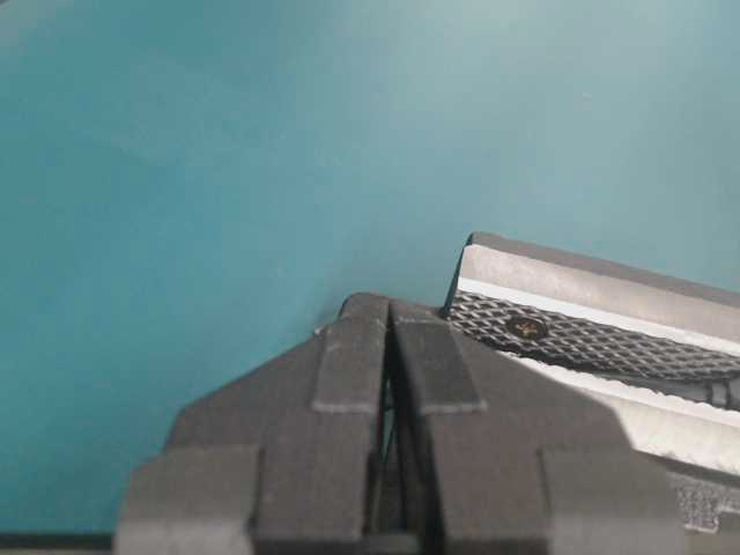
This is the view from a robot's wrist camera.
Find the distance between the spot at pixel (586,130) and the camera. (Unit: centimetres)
30.6
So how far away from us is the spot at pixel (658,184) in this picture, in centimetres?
29.1
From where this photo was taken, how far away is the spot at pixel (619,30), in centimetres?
35.3
